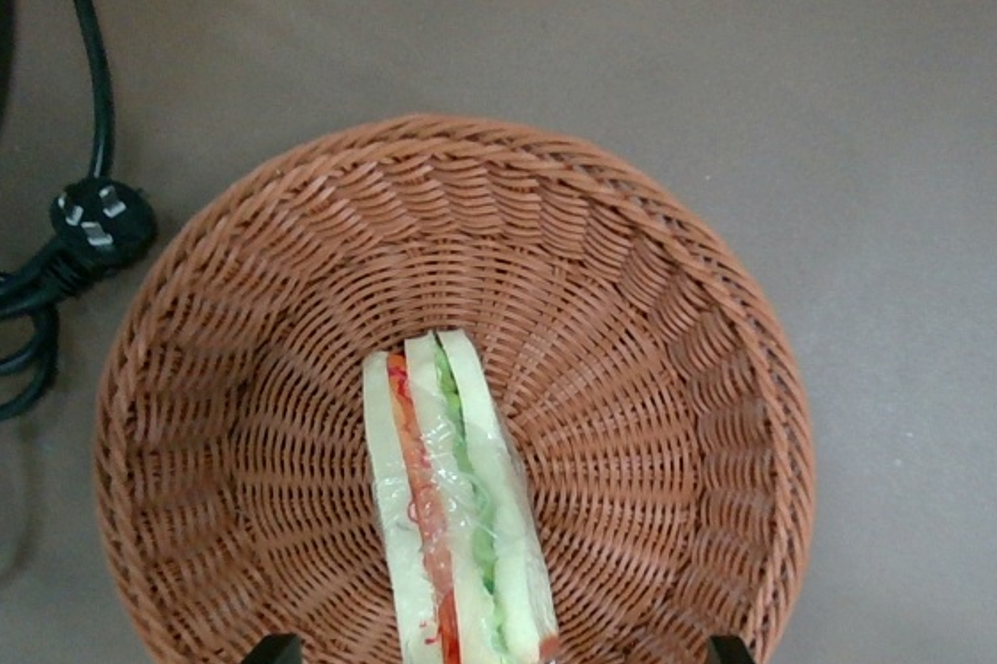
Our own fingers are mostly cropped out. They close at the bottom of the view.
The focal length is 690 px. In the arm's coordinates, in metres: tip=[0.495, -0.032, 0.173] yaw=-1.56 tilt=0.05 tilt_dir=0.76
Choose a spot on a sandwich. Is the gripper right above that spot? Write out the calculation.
Sandwich: at (456, 537)
Going straight down, the gripper lands at: (533, 555)
Error right in the image ≈ -0.025 m
Error up in the image ≈ 0.007 m
Image right, in the arm's axes = (cos(yaw), sin(yaw)) = (cos(-1.56), sin(-1.56)) = (0.011, -1.000)
Image up, in the arm's axes = (-sin(yaw), cos(yaw)) = (1.000, 0.011)
Move = error right × image right + error up × image up = -0.025 × (0.011, -1.000) + 0.007 × (1.000, 0.011) = (0.007, 0.025) m
Goal = tip + move = (0.495, -0.032) + (0.007, 0.025) = (0.502, -0.007) m
Distance to move = √(0.007² + 0.025²) = 0.026 m
Lined up (within 0.02 m)? 0.026 ≥ 0.02, so no
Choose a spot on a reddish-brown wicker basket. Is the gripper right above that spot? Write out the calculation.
Reddish-brown wicker basket: at (683, 366)
Going straight down, the gripper lands at: (533, 555)
Error right in the image ≈ 0.062 m
Error up in the image ≈ 0.060 m
Image right, in the arm's axes = (cos(yaw), sin(yaw)) = (cos(-1.56), sin(-1.56)) = (0.011, -1.000)
Image up, in the arm's axes = (-sin(yaw), cos(yaw)) = (1.000, 0.011)
Move = error right × image right + error up × image up = 0.062 × (0.011, -1.000) + 0.060 × (1.000, 0.011) = (0.061, -0.061) m
Goal = tip + move = (0.495, -0.032) + (0.061, -0.061) = (0.556, -0.093) m
Distance to move = √(0.061² + (-0.061)²) = 0.086 m
Lined up (within 0.02 m)? 0.086 ≥ 0.02, so no
